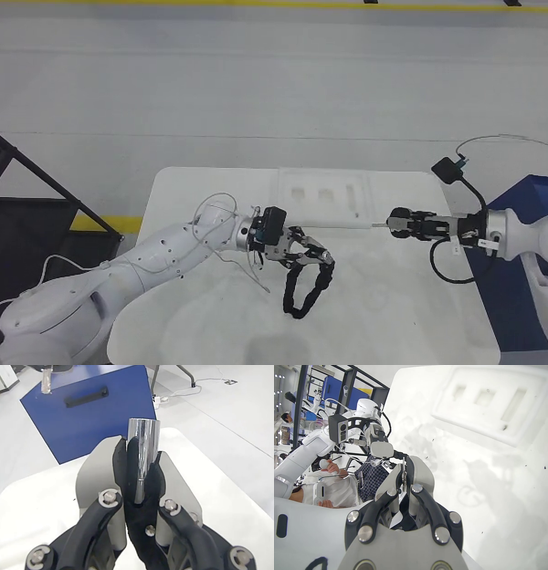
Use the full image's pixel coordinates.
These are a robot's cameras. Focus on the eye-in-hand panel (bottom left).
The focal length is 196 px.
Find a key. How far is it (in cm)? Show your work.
Pixel: (47, 382)
Endpoints: (45, 394), (47, 369)
Apparent span = √((47 - 45)² + (394 - 369)²) = 25 px
True span ≈ 2.4 cm
Depth = focal length × true span / apparent span = 196 × 2.4 / 25 = 18.8 cm
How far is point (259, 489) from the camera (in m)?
1.120
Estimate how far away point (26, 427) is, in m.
2.760
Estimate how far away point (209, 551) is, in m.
0.071
